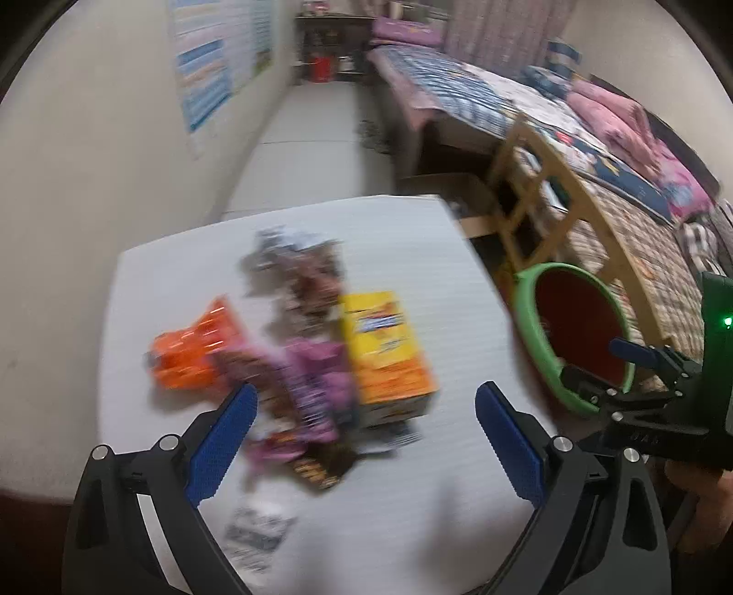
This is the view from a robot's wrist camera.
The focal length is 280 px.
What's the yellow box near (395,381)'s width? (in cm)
6.0 centimeters
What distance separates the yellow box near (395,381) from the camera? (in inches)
8.4 inches
